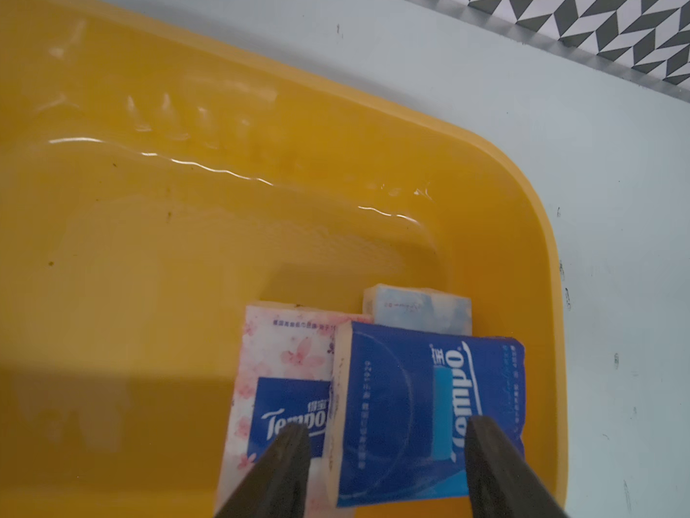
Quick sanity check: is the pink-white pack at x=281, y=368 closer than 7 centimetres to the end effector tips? yes
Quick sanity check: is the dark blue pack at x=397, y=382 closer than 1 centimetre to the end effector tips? no
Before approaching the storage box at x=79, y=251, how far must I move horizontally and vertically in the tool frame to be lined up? left 12.5 centimetres, up 2.0 centimetres
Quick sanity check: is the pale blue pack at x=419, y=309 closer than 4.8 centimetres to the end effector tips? no
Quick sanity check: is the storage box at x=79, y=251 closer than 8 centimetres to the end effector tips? no
